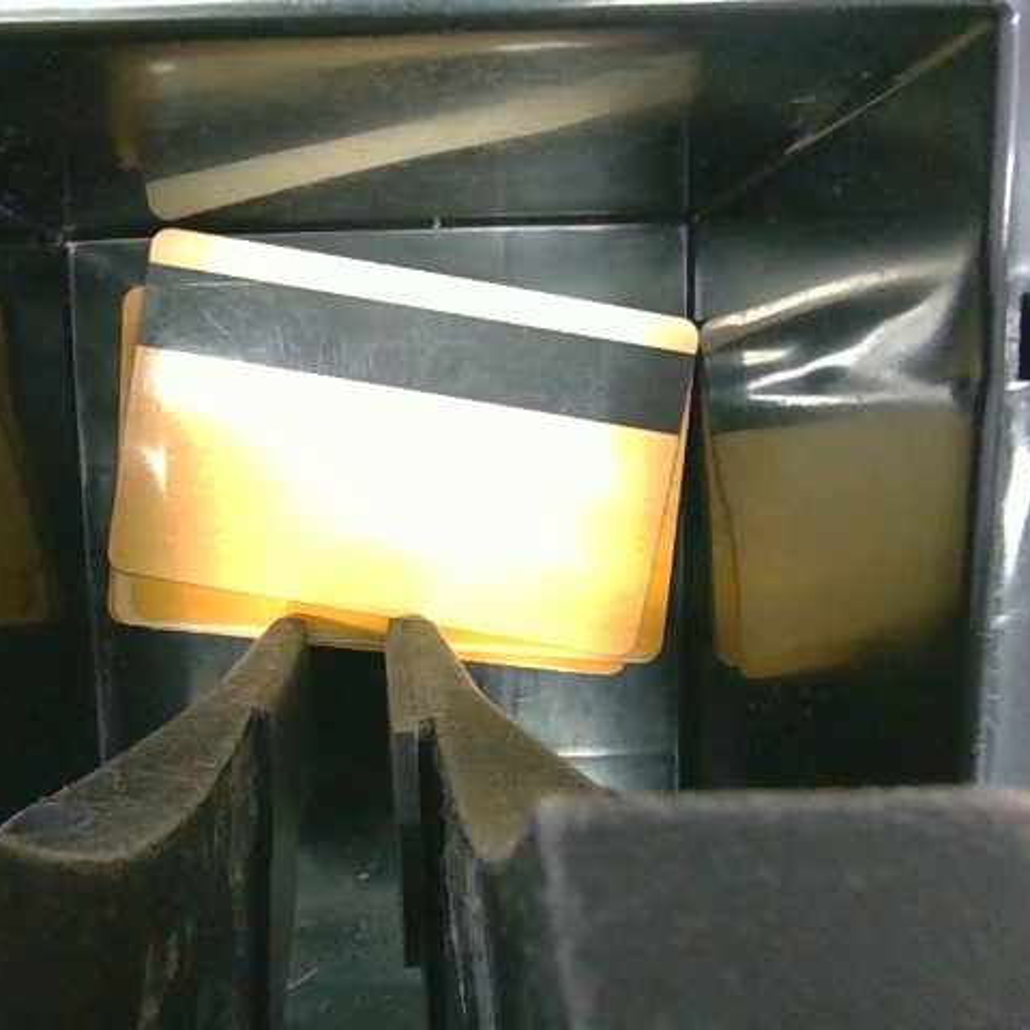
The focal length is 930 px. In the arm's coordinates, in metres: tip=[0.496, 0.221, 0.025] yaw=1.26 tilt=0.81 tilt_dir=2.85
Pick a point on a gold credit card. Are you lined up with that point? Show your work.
Gold credit card: pixel (402, 440)
Going straight down, the gripper lands at: (350, 635)
Gap right in the picture: about 0.008 m
Gap up in the picture: about 0.031 m
Picture right, in the arm's axes = (cos(yaw), sin(yaw)) = (cos(1.26), sin(1.26)) = (0.306, 0.952)
Picture up, in the arm's axes = (-sin(yaw), cos(yaw)) = (-0.952, 0.306)
Move = gap right * picture right + gap up * picture up = 0.008 * (0.306, 0.952) + 0.031 * (-0.952, 0.306) = (-0.027, 0.017) m
New position = tip + move = (0.496, 0.221) + (-0.027, 0.017) = (0.469, 0.238) m
Length of the move = sqrt((-0.027)^2 + 0.017^2) = 0.032 m
Lined up (within 0.02 m)? 0.032 >= 0.02, so no
